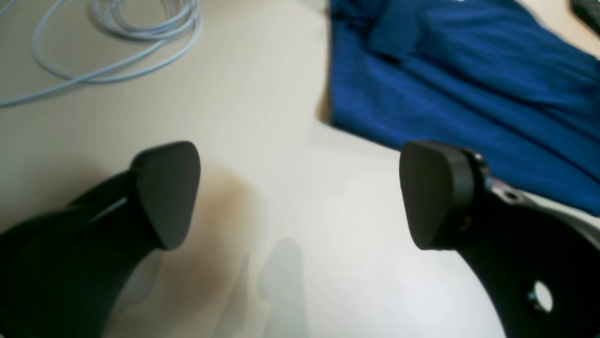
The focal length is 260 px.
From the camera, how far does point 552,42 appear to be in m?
0.332

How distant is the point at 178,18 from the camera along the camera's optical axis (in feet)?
0.874

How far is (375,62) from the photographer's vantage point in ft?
0.918

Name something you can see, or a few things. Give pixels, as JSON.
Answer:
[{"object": "coiled pale cable", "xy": [135, 28]}]

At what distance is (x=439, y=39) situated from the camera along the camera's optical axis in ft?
0.948

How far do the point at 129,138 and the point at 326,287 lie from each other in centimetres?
20.2

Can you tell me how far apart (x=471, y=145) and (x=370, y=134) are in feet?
0.352

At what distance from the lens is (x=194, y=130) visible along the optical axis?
8.89 inches

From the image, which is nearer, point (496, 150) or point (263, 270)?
point (263, 270)

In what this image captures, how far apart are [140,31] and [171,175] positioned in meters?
0.263

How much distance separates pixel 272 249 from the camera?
0.193 m

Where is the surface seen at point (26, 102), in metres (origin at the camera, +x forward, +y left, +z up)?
(0.218, 0.243, 0.061)

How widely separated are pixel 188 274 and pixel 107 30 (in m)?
0.259

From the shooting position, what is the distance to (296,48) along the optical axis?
0.913 feet

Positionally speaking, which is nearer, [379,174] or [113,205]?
[113,205]

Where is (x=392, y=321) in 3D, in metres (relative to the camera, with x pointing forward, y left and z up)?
(0.182, -0.063, -0.108)

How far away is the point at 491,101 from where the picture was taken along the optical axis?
0.918 ft

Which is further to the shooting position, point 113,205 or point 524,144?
point 524,144
